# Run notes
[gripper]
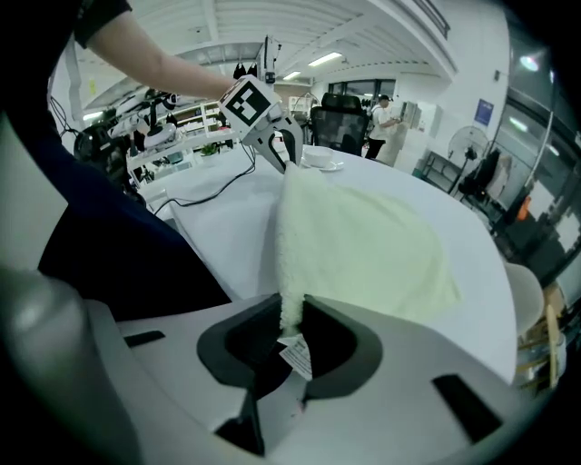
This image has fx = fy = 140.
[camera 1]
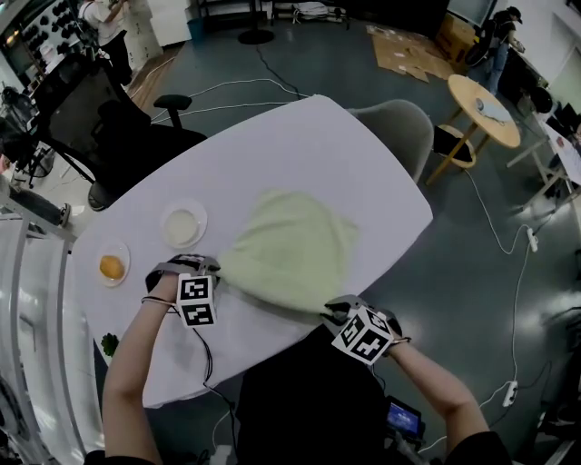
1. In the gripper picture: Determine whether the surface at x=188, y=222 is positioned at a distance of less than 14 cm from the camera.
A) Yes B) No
B
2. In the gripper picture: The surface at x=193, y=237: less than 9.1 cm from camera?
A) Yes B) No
B
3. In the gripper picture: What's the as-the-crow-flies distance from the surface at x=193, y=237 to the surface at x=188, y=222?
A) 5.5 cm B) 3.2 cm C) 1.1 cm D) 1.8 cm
A
